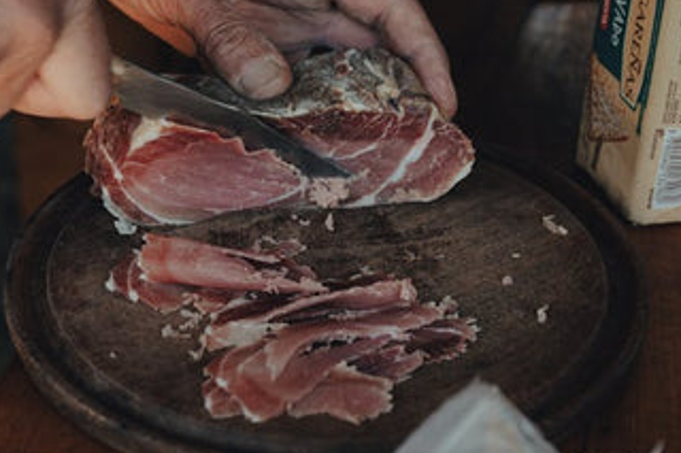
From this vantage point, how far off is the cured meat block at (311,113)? 812mm
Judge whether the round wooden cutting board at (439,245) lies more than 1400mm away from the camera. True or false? False
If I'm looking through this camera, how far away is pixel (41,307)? 747mm
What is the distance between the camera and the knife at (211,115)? 802mm
